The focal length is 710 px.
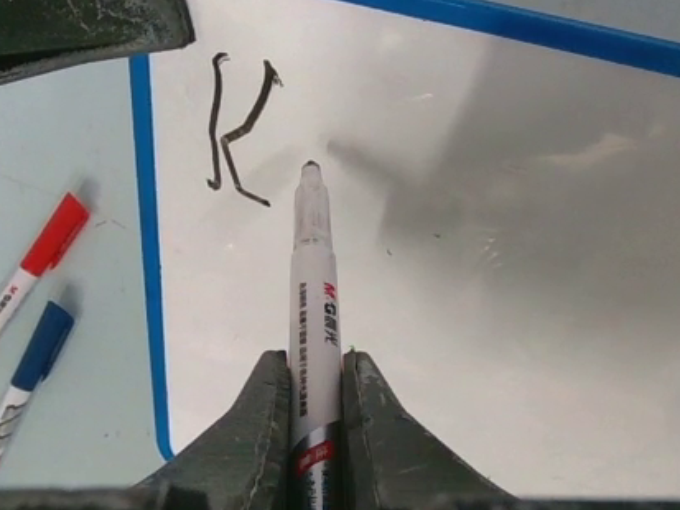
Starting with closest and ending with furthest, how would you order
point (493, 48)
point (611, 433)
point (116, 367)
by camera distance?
point (493, 48), point (611, 433), point (116, 367)

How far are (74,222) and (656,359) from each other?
0.263 meters

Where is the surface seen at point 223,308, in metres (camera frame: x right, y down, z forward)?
(-0.037, 0.017, 0.223)

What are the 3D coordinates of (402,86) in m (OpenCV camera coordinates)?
(0.014, -0.039, 0.165)

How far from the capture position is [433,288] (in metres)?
0.196

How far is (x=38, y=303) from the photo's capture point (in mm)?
334

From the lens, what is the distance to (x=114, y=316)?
33.0 cm

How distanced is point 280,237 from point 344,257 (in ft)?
0.063

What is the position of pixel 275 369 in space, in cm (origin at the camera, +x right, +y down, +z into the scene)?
(-1.2, 2.1, 12.8)

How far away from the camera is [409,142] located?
0.571 feet

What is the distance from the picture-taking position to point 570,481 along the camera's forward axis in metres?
0.213

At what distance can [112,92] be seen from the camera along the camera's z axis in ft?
1.174

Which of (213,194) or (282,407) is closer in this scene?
(282,407)

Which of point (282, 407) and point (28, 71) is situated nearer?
point (282, 407)

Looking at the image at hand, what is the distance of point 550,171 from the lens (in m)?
0.164

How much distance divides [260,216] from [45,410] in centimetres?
18.8

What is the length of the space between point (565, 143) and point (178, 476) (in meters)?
0.115

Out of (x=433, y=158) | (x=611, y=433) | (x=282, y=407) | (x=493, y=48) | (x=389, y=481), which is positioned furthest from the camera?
(x=611, y=433)

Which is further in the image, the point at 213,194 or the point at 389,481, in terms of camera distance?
the point at 213,194

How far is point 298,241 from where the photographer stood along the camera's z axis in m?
0.151

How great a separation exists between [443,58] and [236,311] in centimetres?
10.4

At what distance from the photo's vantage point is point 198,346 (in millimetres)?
236

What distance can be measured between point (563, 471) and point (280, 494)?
150mm
